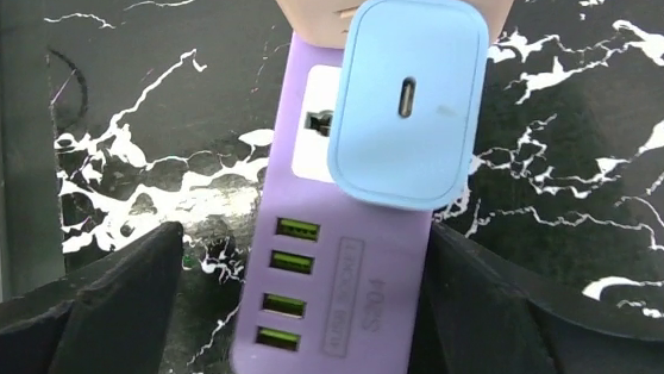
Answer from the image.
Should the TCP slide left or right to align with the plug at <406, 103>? The side of the gripper that the plug at <406, 103> is on is the right.
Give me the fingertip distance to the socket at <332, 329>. The straight-line distance between the gripper tips and the socket at <332, 329> is 1.4 inches.
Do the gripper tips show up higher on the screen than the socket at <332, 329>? Yes.
